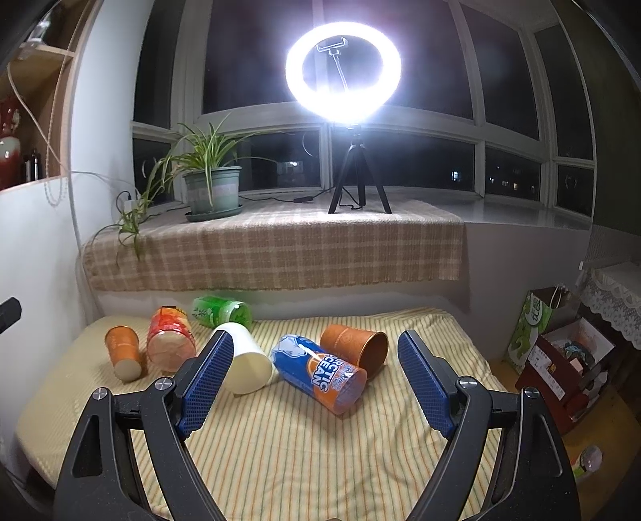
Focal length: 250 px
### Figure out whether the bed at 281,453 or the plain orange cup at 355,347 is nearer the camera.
Going with the bed.

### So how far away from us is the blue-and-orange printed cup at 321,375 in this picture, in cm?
The blue-and-orange printed cup at 321,375 sits about 27.6 centimetres away.

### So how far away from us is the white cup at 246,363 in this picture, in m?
Around 0.297 metres.

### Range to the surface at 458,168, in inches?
Approximately 46.0 inches.

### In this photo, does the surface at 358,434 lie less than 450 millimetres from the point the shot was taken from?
yes

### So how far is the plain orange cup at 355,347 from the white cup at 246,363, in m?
My estimate is 0.146 metres.

